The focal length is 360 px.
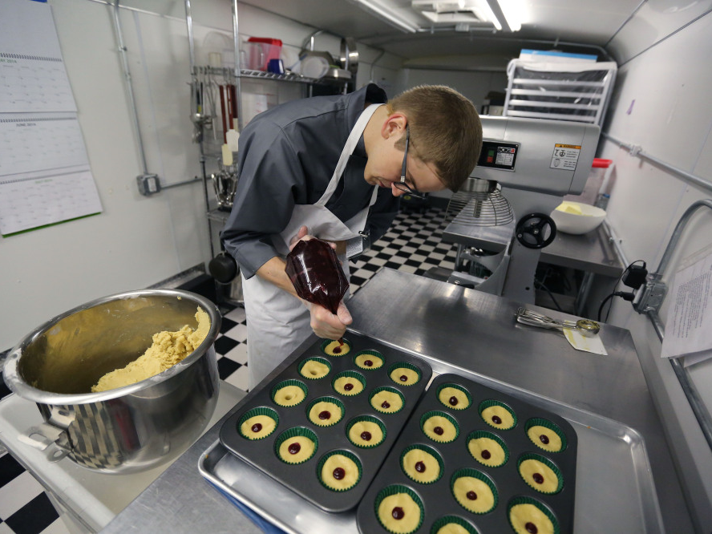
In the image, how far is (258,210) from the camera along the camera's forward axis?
1226 mm

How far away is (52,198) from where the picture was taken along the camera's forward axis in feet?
6.95

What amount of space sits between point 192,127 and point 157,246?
982mm

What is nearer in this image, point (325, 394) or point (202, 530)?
point (202, 530)

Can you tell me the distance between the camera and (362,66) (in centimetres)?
521

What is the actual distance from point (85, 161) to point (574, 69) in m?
3.79

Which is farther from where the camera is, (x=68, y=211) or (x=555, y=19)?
(x=555, y=19)

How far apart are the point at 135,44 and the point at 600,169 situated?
141 inches

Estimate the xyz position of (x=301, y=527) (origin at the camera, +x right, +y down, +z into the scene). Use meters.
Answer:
(-0.10, 0.49, 0.67)

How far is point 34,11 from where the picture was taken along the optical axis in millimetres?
1851

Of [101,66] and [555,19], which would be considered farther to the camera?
[555,19]

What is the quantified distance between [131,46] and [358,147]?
6.84 feet

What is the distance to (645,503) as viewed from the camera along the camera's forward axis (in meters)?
0.74

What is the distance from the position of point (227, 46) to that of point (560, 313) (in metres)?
3.14

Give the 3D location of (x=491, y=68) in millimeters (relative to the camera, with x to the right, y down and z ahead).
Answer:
(2213, -3227, 5744)

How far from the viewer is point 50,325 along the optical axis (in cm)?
88

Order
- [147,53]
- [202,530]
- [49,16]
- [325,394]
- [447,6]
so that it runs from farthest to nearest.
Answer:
[447,6]
[147,53]
[49,16]
[325,394]
[202,530]

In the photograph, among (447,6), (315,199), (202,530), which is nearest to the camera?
(202,530)

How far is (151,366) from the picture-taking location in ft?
3.24

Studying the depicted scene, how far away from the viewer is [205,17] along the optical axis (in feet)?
9.10

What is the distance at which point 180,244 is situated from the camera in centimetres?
304

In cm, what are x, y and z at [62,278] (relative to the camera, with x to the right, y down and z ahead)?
(-183, 7, 228)

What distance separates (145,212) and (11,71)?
105 cm
